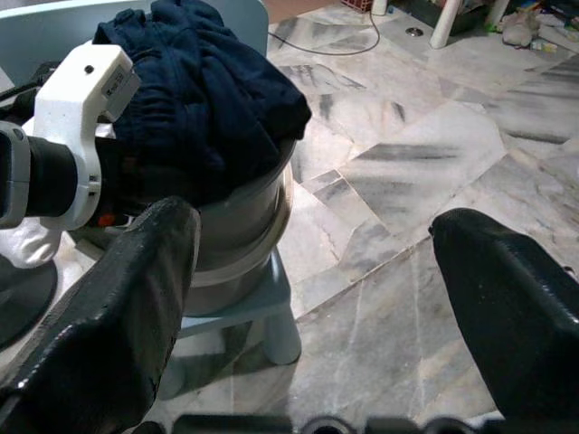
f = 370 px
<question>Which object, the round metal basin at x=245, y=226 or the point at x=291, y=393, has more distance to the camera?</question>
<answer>The point at x=291, y=393 is further.</answer>
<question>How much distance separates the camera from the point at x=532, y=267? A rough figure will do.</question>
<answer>Close to 67 mm.</answer>
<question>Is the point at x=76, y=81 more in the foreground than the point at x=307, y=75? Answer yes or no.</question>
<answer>yes</answer>
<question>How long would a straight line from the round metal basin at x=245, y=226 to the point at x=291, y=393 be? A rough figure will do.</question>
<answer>About 528 mm apart.</answer>
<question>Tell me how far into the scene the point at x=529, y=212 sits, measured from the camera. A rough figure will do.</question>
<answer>Looks like 1139 mm.</answer>
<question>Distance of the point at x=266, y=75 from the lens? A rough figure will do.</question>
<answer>Estimated at 351 mm.</answer>
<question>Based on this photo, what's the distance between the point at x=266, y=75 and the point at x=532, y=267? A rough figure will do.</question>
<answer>It comes to 324 mm.</answer>
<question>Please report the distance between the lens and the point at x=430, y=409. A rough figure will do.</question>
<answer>Maybe 791 mm.</answer>
